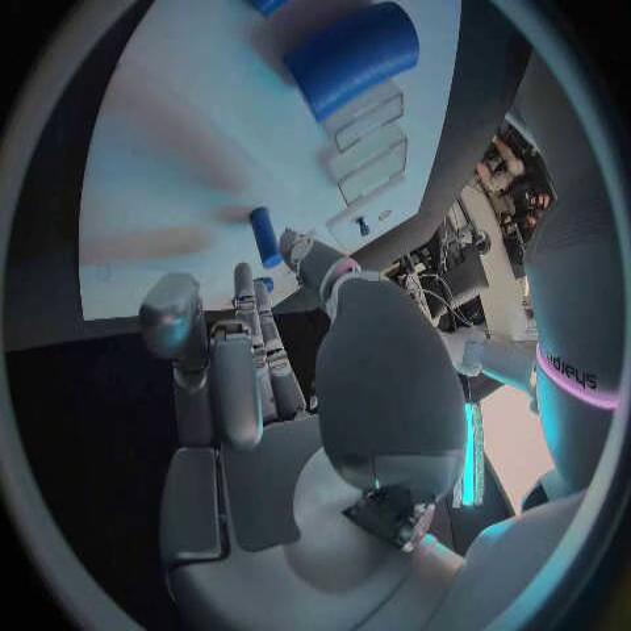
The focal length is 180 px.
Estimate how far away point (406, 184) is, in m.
0.196
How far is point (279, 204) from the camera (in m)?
0.147
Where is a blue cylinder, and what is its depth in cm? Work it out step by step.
Pixel: (259, 217)
Endpoints: (257, 208), (273, 266)
Apparent size = √((273 - 257)² + (266 - 208)²) = 60 px
True size ≈ 4.3 cm
Distance = focal length × true size / apparent size = 180 × 4.3 / 60 = 12.9 cm
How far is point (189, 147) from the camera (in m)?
0.068
